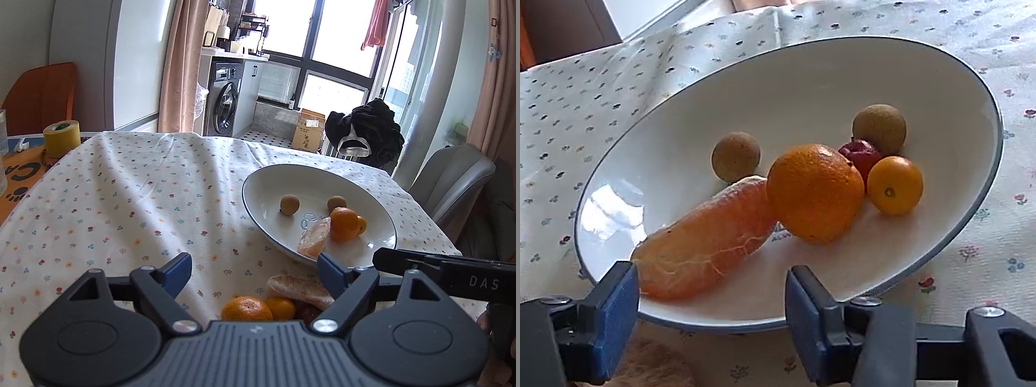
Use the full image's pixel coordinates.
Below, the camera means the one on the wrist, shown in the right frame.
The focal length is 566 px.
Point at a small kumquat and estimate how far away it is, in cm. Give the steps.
Pixel: (895, 183)
Edge pixels: (874, 207), (915, 166)
Size in pixels = sqrt((915 - 874)**2 + (207 - 166)**2) = 58 px
Actual size ~ 2.5 cm
Depth = focal length * actual size / size in pixels = 566 * 2.5 / 58 = 24.4 cm
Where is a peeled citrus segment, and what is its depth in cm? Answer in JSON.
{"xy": [709, 243], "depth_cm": 23.4}
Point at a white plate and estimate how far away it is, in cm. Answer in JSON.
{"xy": [935, 80], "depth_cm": 26.8}
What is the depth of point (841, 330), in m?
0.096
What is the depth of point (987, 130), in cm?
21.4
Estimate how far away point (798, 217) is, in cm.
23.1
